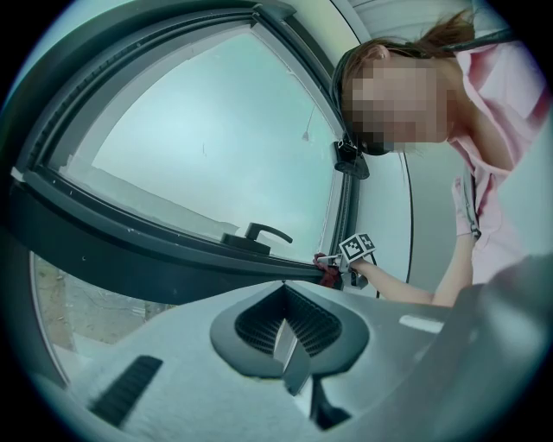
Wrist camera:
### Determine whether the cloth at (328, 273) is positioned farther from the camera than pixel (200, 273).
Yes

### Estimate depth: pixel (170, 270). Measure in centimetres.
14.2 cm

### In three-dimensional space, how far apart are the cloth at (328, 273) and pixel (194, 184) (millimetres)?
472 mm

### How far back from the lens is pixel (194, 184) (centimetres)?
21.8 cm

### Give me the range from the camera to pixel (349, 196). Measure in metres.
0.575 m

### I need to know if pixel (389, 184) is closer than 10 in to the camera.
No

